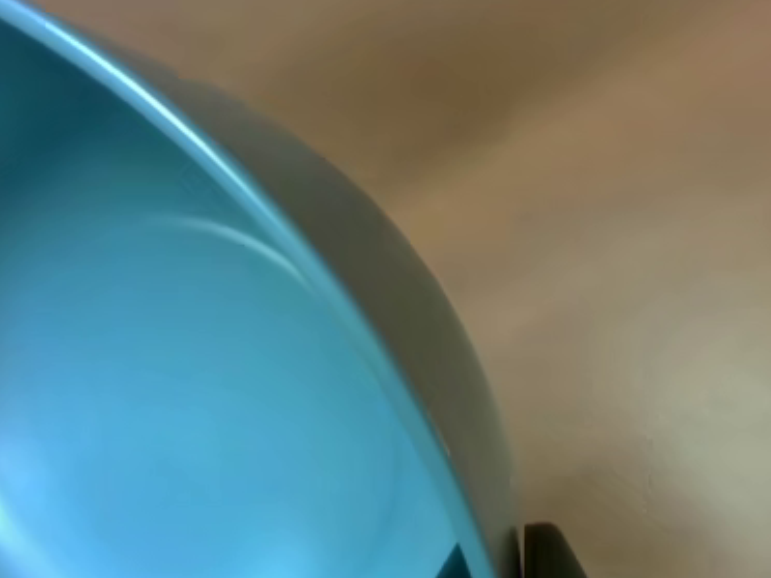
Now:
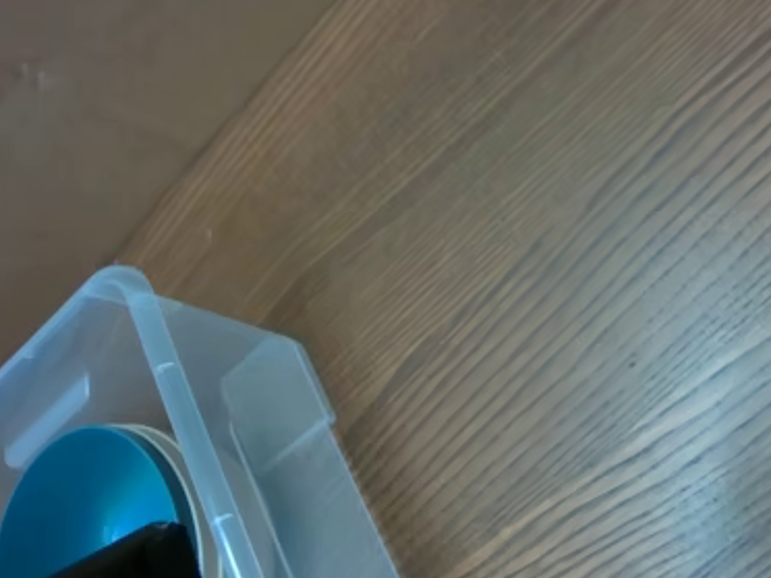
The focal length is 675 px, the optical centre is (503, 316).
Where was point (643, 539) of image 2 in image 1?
out of view
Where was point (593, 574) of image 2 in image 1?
out of view
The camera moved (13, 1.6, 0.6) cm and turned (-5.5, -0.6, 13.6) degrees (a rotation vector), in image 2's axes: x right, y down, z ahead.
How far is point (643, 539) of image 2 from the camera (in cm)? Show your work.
Same point in image 1: out of view, so can't triangulate
Depth ≈ 34.4 cm
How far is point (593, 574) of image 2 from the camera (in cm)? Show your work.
Same point in image 1: out of view, so can't triangulate
Depth ≈ 35.3 cm
